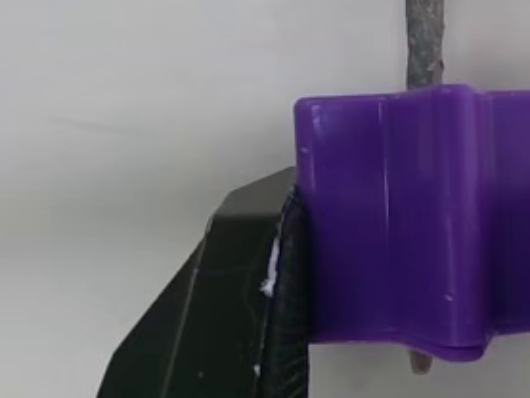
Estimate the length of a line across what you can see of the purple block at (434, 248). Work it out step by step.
Physical span ≈ 2.9 cm
Opposite edges: (428, 87), (439, 357)
Apparent span = √((439 − 428)² + (357 − 87)²) = 270 px
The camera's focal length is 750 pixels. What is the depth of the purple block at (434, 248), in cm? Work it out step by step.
Depth = focal length × physical span / apparent span = 750 × 2.9 / 270 = 8.1 cm
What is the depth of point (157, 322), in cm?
6.6
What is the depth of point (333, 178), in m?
0.09
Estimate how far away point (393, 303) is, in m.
0.09
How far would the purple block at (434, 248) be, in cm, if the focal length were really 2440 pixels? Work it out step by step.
Depth = focal length × physical span / apparent span = 2440 × 2.9 / 270 = 26.2 cm
